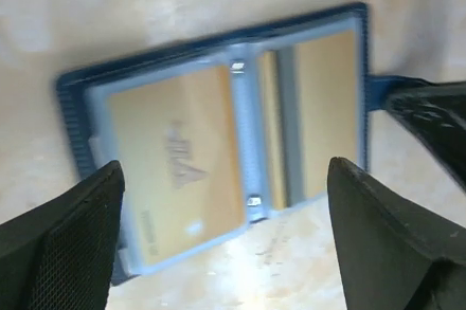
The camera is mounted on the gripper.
In which lateral direction, left or right, does the gold card near (173, 114) sit relative to the gripper? Reply in plain English. The gold card near (173, 114)? left.
Is the gap between the fingertips and the card holder near (226, 112) smaller than 0.03 metres? No.
